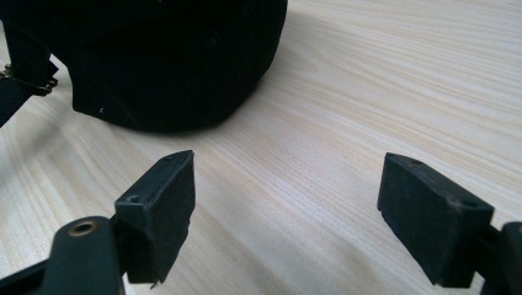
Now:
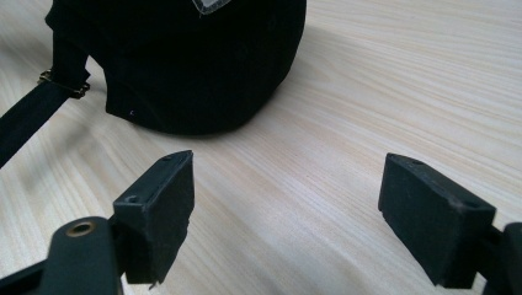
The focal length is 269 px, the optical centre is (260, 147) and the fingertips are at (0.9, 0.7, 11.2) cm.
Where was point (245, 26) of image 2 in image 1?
[219, 12]
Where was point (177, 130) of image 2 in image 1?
[152, 128]
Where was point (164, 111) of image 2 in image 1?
[136, 108]
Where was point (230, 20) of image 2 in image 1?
[201, 6]
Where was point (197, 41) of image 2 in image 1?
[166, 31]
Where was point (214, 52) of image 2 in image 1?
[186, 42]
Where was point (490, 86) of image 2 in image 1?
[485, 73]
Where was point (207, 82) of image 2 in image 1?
[181, 76]
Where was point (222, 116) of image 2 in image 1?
[200, 111]
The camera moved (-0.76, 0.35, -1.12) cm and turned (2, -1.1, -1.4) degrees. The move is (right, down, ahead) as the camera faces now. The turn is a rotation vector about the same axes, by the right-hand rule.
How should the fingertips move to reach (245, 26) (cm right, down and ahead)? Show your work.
Same point in image 1: (219, 12)
Lens distortion: small
Without the rotation = (219, 12) rotated by (-2, 1.1, 1.4) degrees = (228, 23)
Disparity in x = 228 - 245 = -17 px
Pixels from centre = 228 - 260 = -32 px
Depth = (focal length * move right - pixels from centre * move ahead) / disparity = (269 * (-0.76) - (-32) * (-1.12)) / (-17) = (-204.44 - 35.84) / (-17) = -240.28 / (-17) = 14.1 cm
Right of the camera = (x - centre x) * depth / focal length = (245 - 260) * 14.1 / 269 = -0.8 cm
Down from the camera = (y - centre y) * depth / focal length = (26 - 147) * 14.1 / 269 = -6.3 cm
From the fingertips = (right, down, depth) - fingertips = (-0.8, -6.3, 14.1) - (0.9, 0.7, 11.2) = (-1.7, -7.0, 2.9) cm
Between the fingers? no
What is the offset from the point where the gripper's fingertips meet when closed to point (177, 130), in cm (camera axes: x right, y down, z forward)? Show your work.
Same point in image 1: (152, 128)
Lens distortion: small
Without the rotation = (152, 128) rotated by (-2, 1.1, 1.4) degrees = (159, 135)
Disparity in x = 159 - 177 = -18 px
Pixels from centre = 159 - 260 = -101 px
Depth = (focal length * move right - pixels from centre * move ahead) / disparity = (269 * (-0.76) - (-101) * (-1.12)) / (-18) = (-204.44 - 113.12) / (-18) = -317.56 / (-18) = 17.6 cm
Right of the camera = (x - centre x) * depth / focal length = (177 - 260) * 17.6 / 269 = -5.4 cm
Down from the camera = (y - centre y) * depth / focal length = (130 - 147) * 17.6 / 269 = -1.1 cm
From the fingertips = (right, down, depth) - fingertips = (-5.4, -1.1, 17.6) - (0.9, 0.7, 11.2) = (-6.3, -1.8, 6.4) cm
Between the fingers? no
